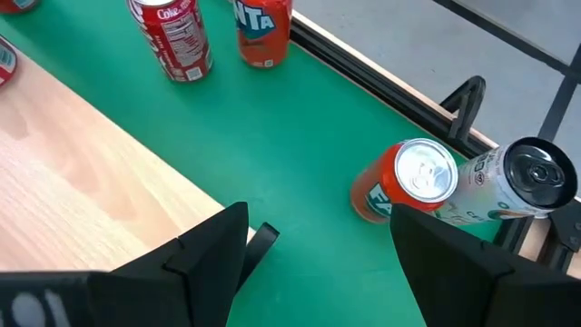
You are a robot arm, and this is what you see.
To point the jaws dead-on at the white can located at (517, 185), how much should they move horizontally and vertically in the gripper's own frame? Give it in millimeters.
149 to the right, 31 down

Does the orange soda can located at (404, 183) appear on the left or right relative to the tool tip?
right

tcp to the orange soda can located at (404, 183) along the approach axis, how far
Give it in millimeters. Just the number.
122

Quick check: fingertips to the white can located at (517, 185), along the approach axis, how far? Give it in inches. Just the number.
3.8

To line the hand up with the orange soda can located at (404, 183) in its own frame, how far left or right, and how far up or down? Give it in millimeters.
78 to the right, 41 down

